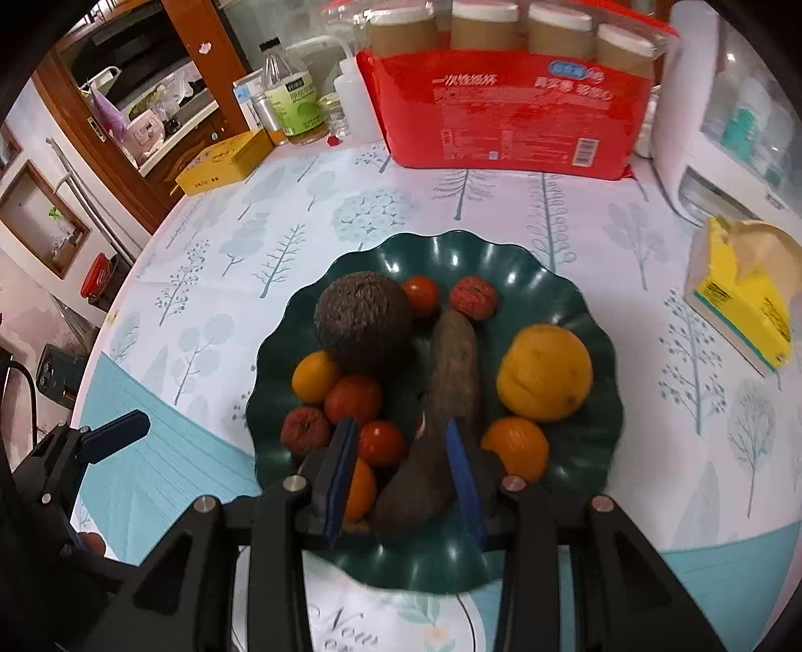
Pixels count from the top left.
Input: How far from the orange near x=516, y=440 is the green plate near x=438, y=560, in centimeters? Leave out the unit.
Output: 8.2
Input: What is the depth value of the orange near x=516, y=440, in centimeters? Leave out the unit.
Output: 13.9
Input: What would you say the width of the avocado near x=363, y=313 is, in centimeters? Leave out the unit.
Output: 5.6
